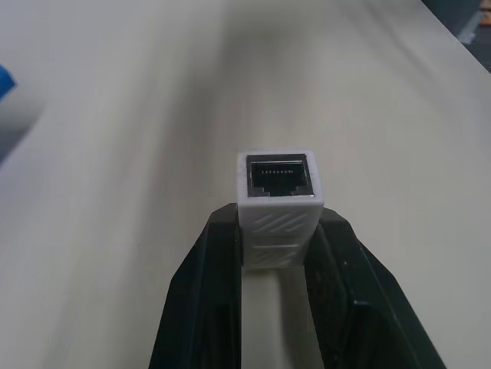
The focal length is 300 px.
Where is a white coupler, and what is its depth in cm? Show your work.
Pixel: (279, 207)
Edges: (237, 211), (323, 205)
Apparent size = √((323 − 237)² + (211 − 205)²) = 86 px
Real size ≈ 2.1 cm
Depth = focal length × real size ÷ apparent size = 300 × 2.1 ÷ 86 = 7.3 cm
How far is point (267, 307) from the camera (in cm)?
9.1
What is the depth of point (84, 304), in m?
0.096
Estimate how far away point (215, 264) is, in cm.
6.6
